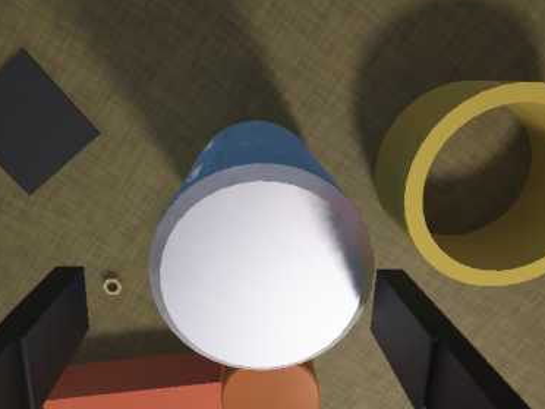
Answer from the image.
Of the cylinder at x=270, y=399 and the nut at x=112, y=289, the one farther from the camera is the nut.
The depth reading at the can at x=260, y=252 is 124 millimeters.
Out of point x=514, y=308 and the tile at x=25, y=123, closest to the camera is the tile at x=25, y=123.
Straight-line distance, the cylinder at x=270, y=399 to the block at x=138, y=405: 94 millimeters.
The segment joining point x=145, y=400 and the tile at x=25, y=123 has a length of 162 millimeters.
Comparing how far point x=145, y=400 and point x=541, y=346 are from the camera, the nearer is point x=145, y=400.
